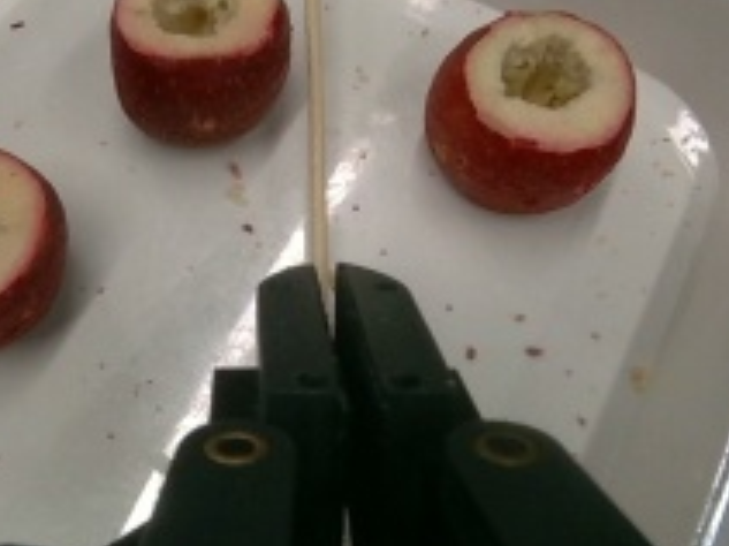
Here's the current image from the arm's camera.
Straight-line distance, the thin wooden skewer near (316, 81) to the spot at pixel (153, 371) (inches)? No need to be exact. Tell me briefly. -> approx 2 inches
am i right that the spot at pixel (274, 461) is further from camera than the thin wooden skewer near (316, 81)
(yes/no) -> no
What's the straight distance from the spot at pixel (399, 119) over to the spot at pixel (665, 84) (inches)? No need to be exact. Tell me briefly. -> About 2 inches apart.
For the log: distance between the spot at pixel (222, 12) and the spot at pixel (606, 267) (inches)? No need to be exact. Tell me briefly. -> Straight line: 3 inches.
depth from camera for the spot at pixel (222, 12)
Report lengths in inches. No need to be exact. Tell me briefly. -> Roughly 5 inches.
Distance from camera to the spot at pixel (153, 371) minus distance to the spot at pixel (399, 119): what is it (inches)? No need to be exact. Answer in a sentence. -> I'd say -1 inch.
